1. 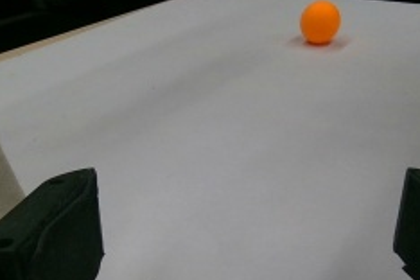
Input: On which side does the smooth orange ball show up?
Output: right
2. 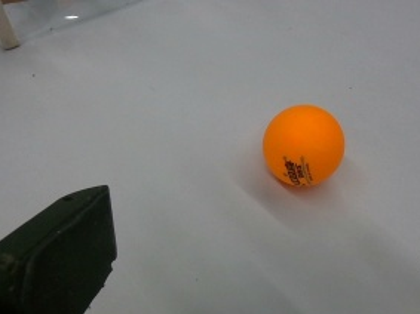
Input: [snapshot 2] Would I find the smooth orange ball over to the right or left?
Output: right
